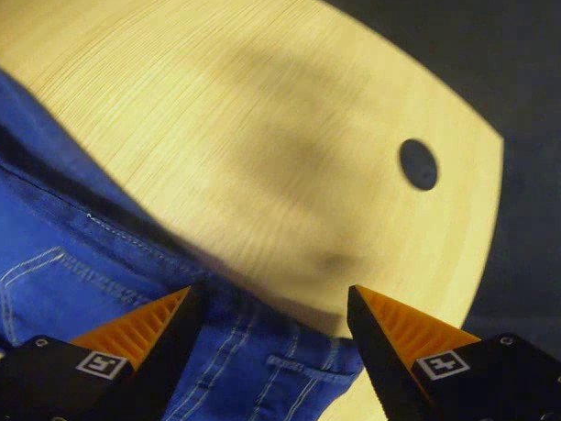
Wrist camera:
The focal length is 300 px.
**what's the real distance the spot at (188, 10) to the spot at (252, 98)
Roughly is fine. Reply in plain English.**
Straight-line distance, the spot at (188, 10) to the spot at (252, 98): 13 cm.

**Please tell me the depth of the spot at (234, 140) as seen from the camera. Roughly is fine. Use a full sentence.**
From the viewpoint of this photo, the spot at (234, 140) is 21 cm away.

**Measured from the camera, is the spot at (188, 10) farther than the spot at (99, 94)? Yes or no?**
yes

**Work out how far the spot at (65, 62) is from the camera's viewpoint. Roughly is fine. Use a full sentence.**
The spot at (65, 62) lies at roughly 17 cm from the camera.

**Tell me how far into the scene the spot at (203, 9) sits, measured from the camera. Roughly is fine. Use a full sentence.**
The depth at the spot at (203, 9) is 21 cm.

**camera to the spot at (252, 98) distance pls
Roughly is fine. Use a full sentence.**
The photo places the spot at (252, 98) at a depth of 22 cm.

